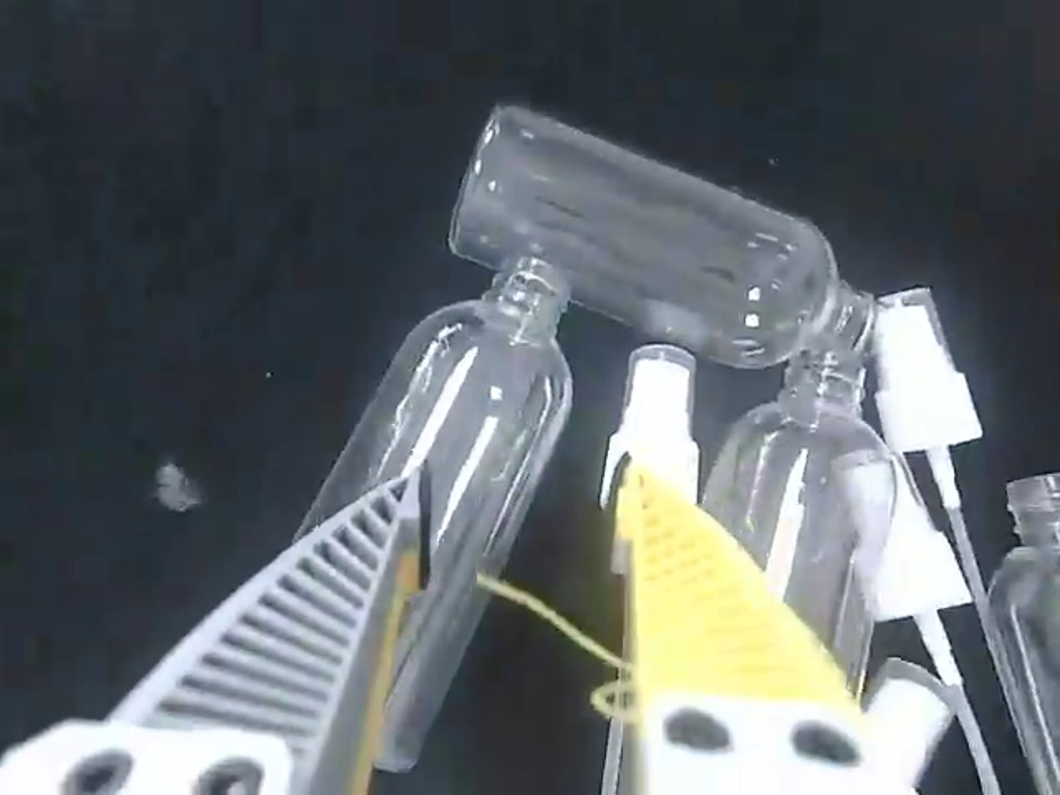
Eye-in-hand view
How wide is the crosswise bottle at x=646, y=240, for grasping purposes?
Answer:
0.039m
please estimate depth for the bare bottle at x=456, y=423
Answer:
0.159m
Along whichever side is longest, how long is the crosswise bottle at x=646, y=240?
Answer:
0.094m
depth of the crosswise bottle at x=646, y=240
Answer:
0.180m
